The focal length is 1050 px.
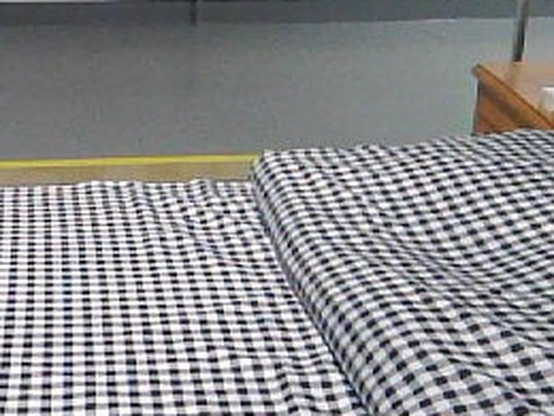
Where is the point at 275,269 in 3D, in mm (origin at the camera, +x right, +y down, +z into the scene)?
(-1, 72, 1233)

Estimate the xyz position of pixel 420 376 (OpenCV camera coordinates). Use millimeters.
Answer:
(120, 143, 905)

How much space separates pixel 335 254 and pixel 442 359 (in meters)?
0.260

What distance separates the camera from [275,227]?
1301mm

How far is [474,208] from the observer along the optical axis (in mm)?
1258

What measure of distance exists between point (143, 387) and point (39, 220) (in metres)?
0.445

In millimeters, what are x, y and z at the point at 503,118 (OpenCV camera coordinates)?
(425, -168, 2056)

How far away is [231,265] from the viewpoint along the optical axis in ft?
4.074

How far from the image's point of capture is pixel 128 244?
1293 mm

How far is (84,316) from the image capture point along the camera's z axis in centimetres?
110.7

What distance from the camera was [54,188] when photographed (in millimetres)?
1470

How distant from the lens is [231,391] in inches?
38.77

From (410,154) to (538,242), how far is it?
28.8cm

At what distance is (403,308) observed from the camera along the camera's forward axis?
1011 mm

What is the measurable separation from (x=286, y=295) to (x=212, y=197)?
0.999 feet

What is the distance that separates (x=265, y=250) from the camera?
1.284 metres
